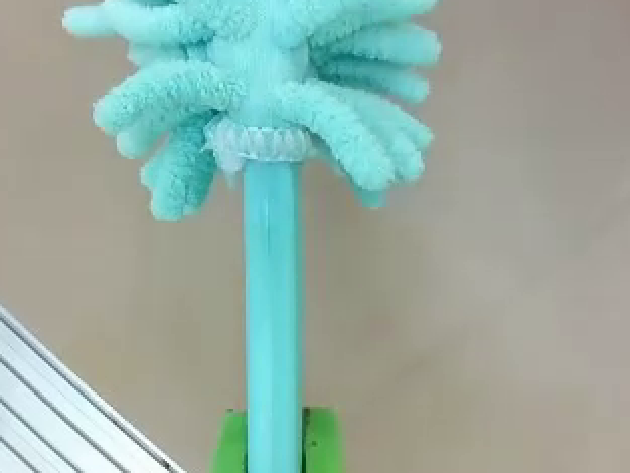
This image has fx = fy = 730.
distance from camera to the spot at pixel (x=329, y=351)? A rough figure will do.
42 cm
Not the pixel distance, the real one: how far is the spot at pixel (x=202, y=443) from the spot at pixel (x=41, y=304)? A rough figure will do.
13 cm
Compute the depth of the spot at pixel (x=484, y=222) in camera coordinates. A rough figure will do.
41 cm
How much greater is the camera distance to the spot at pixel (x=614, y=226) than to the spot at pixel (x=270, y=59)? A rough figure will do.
29 cm
